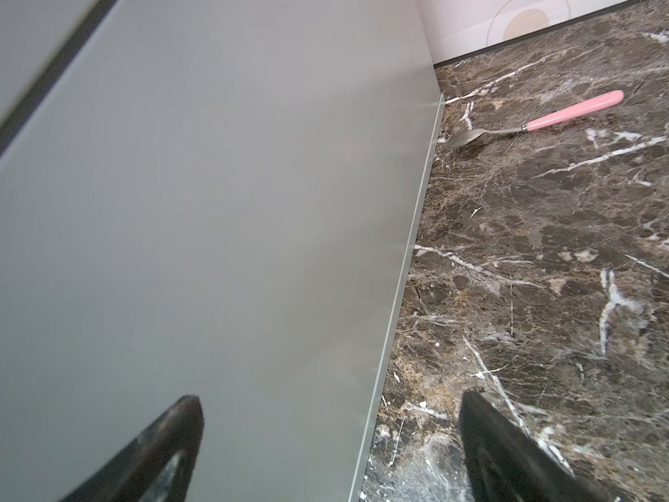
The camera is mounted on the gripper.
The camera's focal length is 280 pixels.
**Question:** How far into the scene is the spot at column 182, row 333, counting from the camera?
**Answer:** 13.3 cm

**Question:** Estimate how far from the lens the pink-handled spoon near column 537, row 121 is.
**Answer:** 33.8 cm

**Question:** camera to the spot at column 24, row 19 distance pls
**Answer:** 8.6 cm

